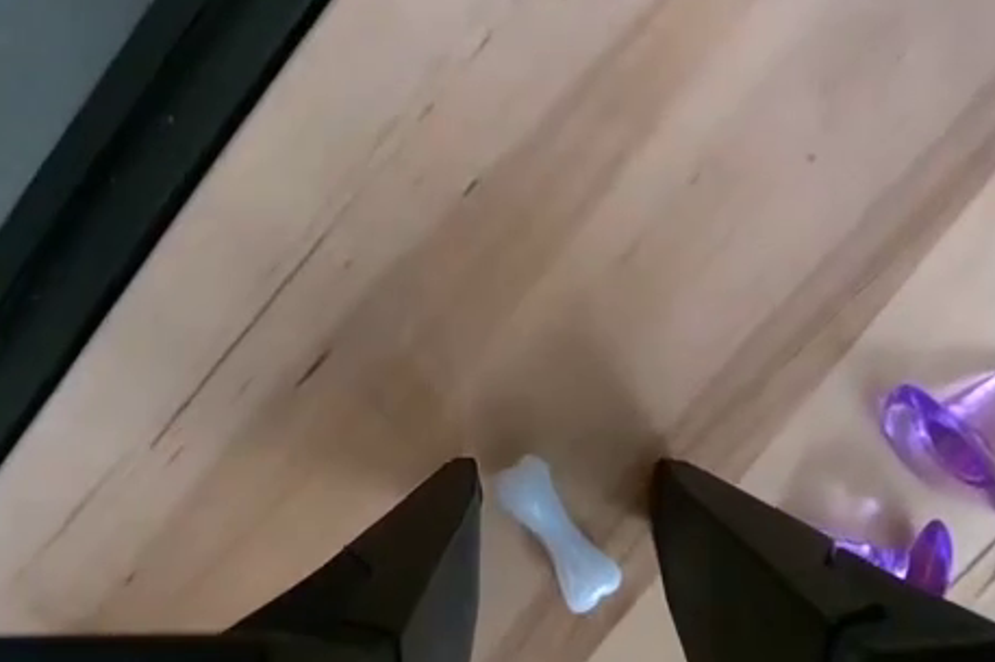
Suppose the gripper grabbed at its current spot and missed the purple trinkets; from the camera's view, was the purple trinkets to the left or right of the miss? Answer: right
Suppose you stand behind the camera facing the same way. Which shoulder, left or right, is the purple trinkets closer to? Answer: right
